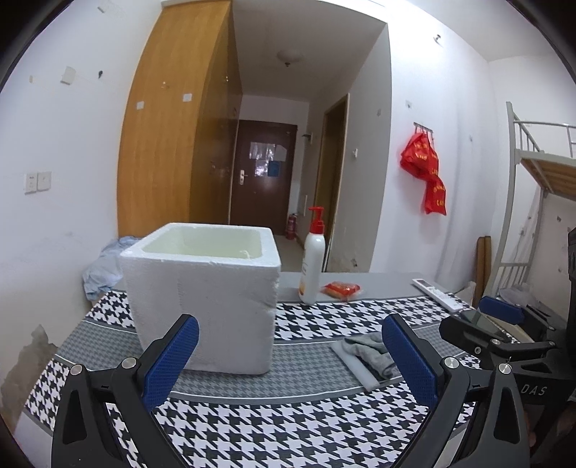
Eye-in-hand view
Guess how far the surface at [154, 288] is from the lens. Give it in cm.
~20.1 cm
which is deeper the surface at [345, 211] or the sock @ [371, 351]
the surface at [345, 211]
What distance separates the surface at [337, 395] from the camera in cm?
~23.7 cm
